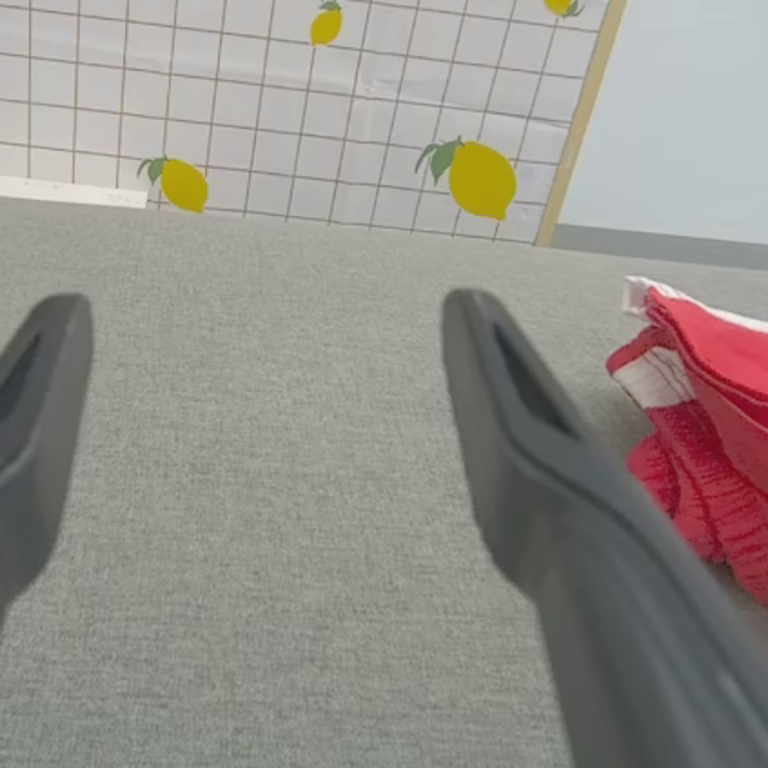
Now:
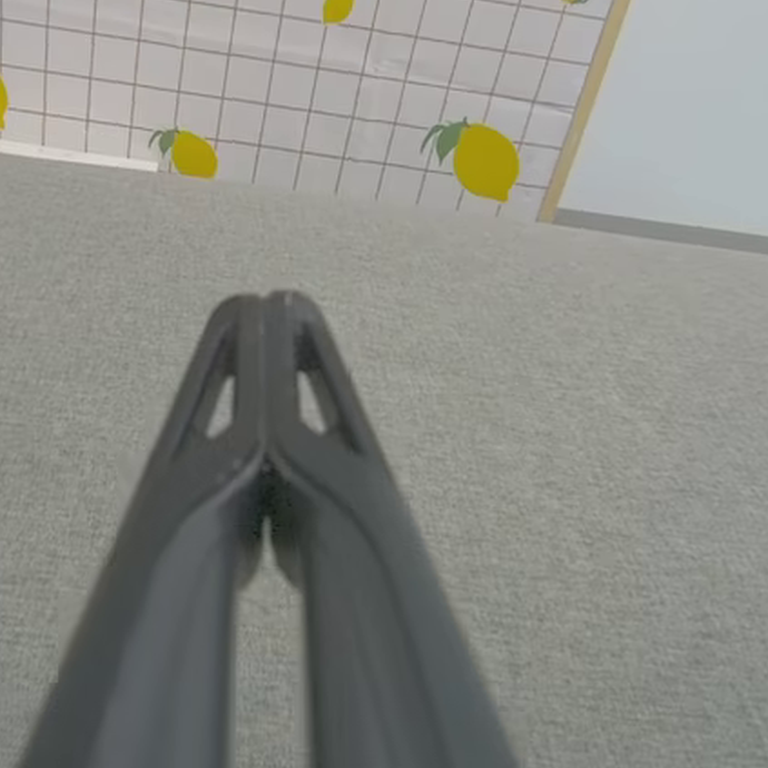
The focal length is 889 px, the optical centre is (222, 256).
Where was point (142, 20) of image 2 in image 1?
[126, 48]
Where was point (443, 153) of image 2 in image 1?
[438, 172]
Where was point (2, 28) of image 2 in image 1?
out of view
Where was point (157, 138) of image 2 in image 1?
[145, 167]
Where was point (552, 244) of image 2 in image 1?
[563, 272]
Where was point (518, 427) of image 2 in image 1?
hidden
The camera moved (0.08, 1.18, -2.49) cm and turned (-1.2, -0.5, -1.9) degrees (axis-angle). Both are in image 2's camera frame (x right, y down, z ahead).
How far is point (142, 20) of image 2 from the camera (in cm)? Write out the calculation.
Same point in image 1: (126, 48)
Lens distortion: small
Without the rotation = (126, 48) rotated by (1.2, 0.5, 1.9) degrees = (141, 25)
Parallax in y = 25 - 20 = 5 px, too small to triangulate
Depth ≈ 94.6 cm
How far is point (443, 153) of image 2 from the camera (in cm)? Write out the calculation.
Same point in image 1: (438, 172)
Lens distortion: small
Without the rotation = (438, 172) rotated by (1.2, 0.5, 1.9) degrees = (450, 160)
Parallax in x = 450 - 443 = 7 px, too small to triangulate
Depth ≈ 101.1 cm
